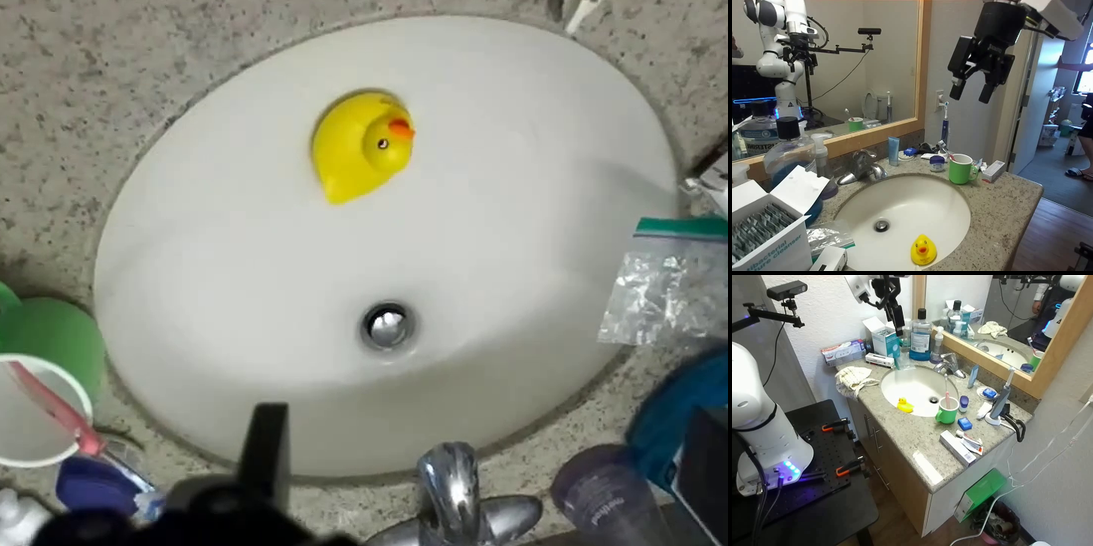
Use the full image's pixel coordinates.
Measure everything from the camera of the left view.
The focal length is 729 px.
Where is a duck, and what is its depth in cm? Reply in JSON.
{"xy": [353, 151], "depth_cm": 46.9}
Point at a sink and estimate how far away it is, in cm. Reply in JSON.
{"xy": [242, 275], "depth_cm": 51.1}
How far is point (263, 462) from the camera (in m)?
0.130
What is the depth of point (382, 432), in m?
0.612
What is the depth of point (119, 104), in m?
0.417
